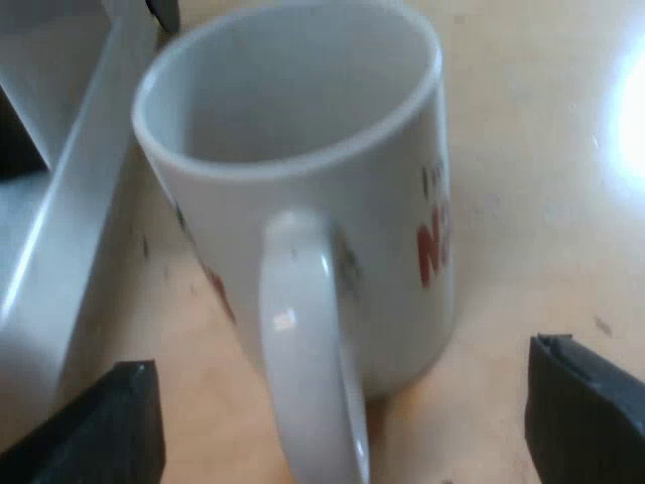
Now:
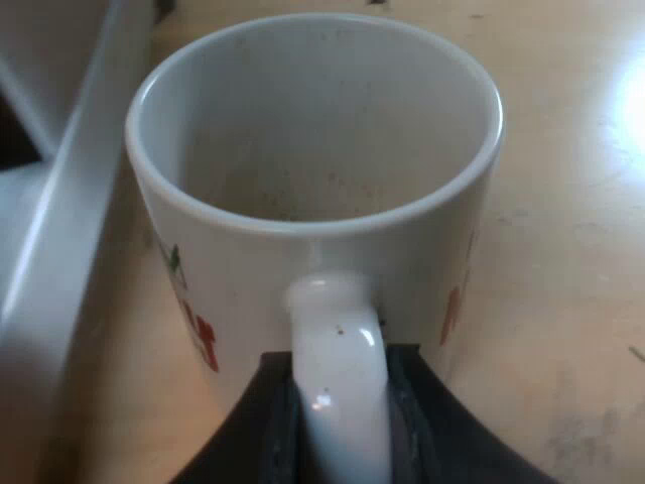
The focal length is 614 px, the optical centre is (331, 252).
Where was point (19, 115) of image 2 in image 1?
[22, 127]
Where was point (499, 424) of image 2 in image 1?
[471, 391]
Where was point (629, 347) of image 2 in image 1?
[595, 318]
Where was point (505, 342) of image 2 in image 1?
[479, 318]
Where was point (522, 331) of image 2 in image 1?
[495, 307]
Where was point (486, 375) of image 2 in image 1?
[460, 348]
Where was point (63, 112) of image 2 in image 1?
[65, 126]
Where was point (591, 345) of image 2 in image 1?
[560, 317]
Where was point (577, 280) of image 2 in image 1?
[549, 259]
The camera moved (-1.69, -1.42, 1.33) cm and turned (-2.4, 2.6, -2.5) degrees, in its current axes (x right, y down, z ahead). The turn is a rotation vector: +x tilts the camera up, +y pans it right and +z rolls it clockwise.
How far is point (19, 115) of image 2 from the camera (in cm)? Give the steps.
Same point in image 1: (22, 127)
Lens distortion: small
Corrected for the turn = (22, 127) rotated by (2.4, -2.6, 2.5) degrees = (-11, 82)
Disparity in y = 82 - 115 = -33 px
Pixels from centre = 82 - 252 = -170 px
Depth = (focal length · move down - pixels from centre · move ahead) / disparity = (614 · (-1.42) - (-170) · 1.33) / (-33) = (-871.88 - (-226.1)) / (-33) = -645.78 / (-33) = 19.6 cm
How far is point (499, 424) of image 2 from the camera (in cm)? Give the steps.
Same point in image 1: (471, 391)
Lens distortion: small
Corrected for the turn = (471, 391) rotated by (2.4, -2.6, 2.5) degrees = (435, 368)
Disparity in x = 435 - 499 = -64 px
Pixels from centre = 435 - 331 = 104 px
Depth = (focal length · move right - pixels from centre · move ahead) / disparity = (614 · (-1.69) - 104 · 1.33) / (-64) = (-1037.66 - 138.32) / (-64) = -1175.98 / (-64) = 18.4 cm
